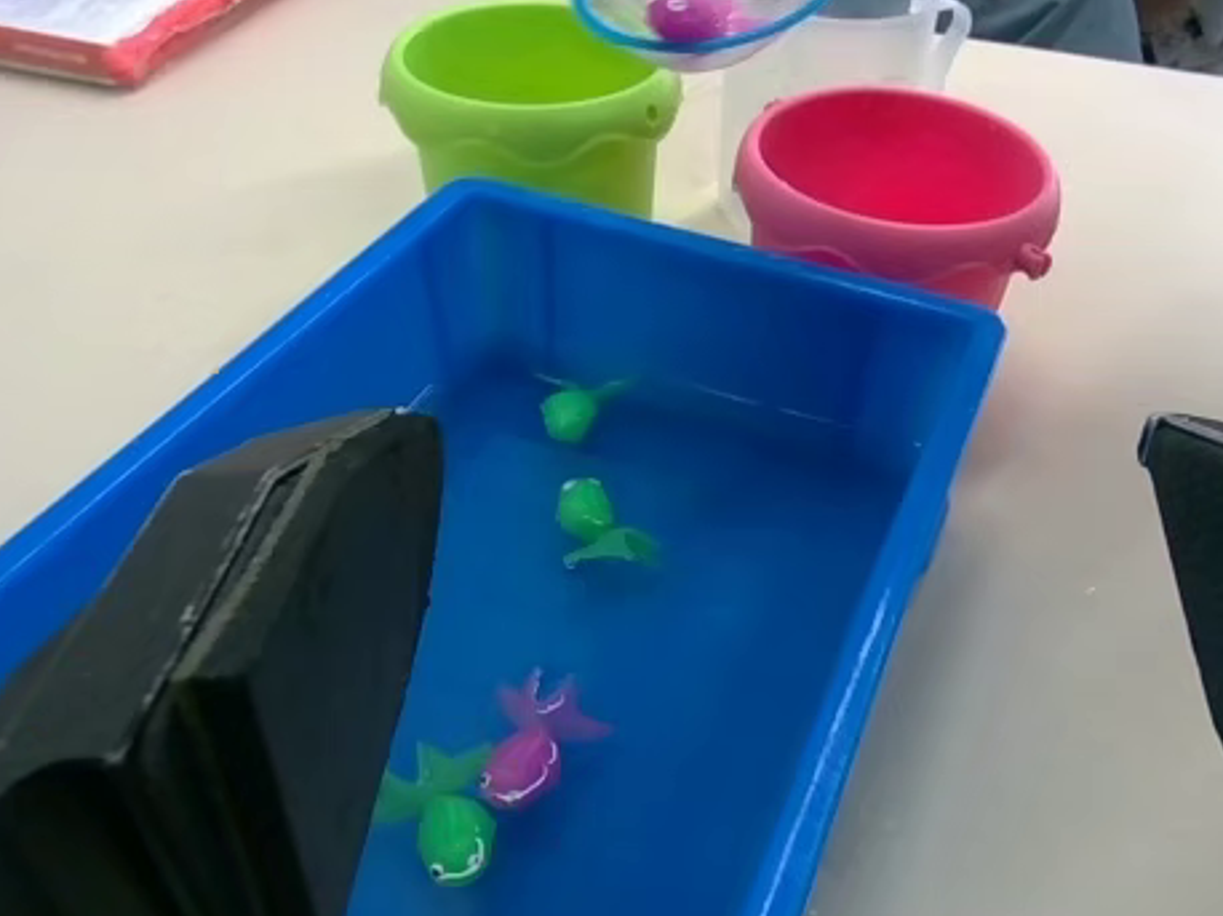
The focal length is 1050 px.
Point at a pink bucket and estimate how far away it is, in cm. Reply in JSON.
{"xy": [895, 182], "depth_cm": 40.3}
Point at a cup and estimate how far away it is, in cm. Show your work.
Location: (591, 113)
Edge pixels: (384, 84), (673, 118)
Span in the image = sqrt((673 - 384)^2 + (118 - 84)^2) = 291 px
Physical span ≈ 10.5 cm
Distance = focal length * physical span / span in the image = 1050 * 10.5 / 291 = 37.9 cm
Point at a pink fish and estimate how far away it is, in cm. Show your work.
Location: (522, 770)
Edge pixels: (481, 781), (576, 690)
Span in the image = sqrt((576 - 481)^2 + (781 - 690)^2) = 132 px
Physical span ≈ 3.5 cm
Distance = focal length * physical span / span in the image = 1050 * 3.5 / 132 = 27.8 cm
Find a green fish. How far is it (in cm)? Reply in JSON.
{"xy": [455, 829], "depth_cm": 23.9}
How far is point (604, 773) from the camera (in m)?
0.260
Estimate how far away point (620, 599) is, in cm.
30.4
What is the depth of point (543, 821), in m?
0.251
